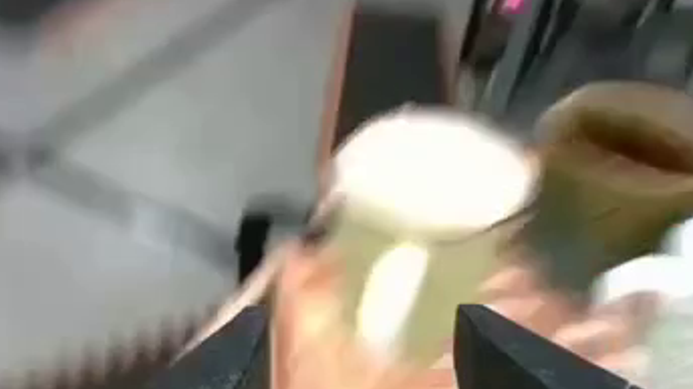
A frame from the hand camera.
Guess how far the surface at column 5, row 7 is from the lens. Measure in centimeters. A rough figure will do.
311cm
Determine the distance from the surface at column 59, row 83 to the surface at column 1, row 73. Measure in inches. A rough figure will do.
10in
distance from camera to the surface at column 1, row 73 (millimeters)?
2594mm
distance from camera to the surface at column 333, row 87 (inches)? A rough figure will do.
109in
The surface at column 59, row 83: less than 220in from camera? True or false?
true
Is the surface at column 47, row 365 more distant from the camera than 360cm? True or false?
false
